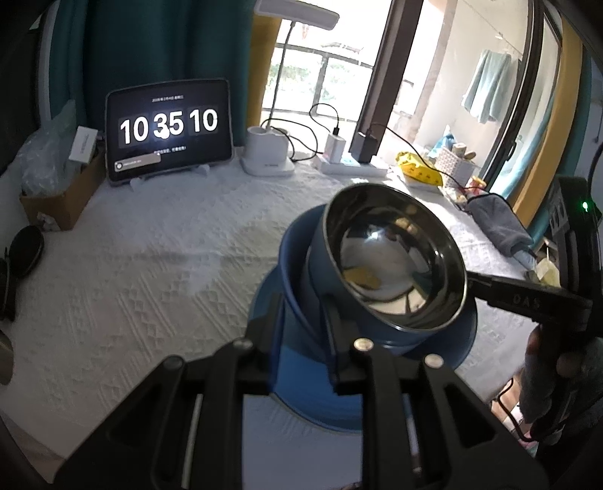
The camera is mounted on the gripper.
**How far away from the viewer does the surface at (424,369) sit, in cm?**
around 6.2 centimetres

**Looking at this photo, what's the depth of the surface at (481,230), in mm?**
around 459 millimetres

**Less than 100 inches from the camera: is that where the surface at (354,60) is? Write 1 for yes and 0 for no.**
1

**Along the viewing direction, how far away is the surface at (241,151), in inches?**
around 18.7 inches

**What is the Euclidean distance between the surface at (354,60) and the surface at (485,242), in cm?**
around 201.7 centimetres

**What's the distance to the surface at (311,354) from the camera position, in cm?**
around 18.6 centimetres

